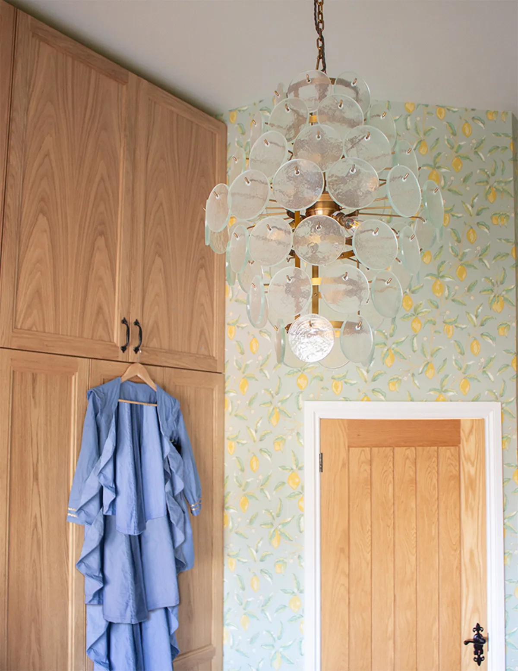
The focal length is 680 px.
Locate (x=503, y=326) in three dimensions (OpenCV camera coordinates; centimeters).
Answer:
(98, -4, 273)

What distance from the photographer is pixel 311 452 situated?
2.66 metres

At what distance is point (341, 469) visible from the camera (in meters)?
2.66

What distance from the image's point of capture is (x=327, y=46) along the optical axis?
2.40 metres

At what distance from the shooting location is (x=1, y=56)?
6.68 feet

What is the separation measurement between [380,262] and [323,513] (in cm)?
159

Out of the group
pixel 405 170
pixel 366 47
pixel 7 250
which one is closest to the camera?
pixel 405 170

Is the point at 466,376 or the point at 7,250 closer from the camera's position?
the point at 7,250

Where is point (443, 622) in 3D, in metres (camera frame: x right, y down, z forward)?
(0.70, 1.09, 2.60)

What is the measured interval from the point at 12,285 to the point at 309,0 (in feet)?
4.20

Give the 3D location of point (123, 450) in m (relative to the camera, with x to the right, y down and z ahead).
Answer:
(-0.44, 0.38, 2.23)

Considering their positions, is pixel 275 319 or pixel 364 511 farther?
pixel 364 511

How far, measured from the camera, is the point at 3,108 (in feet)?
6.69

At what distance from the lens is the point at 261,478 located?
272 centimetres

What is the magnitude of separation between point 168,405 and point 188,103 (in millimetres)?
1262

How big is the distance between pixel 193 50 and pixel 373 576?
2.07 metres

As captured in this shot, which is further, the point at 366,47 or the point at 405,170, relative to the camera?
the point at 366,47

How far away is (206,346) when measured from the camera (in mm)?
2746

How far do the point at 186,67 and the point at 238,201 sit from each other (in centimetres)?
148

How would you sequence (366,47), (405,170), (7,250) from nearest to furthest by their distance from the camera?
(405,170)
(7,250)
(366,47)

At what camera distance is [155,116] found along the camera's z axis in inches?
102

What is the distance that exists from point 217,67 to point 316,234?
1.54m

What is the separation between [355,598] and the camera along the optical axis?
8.54 feet
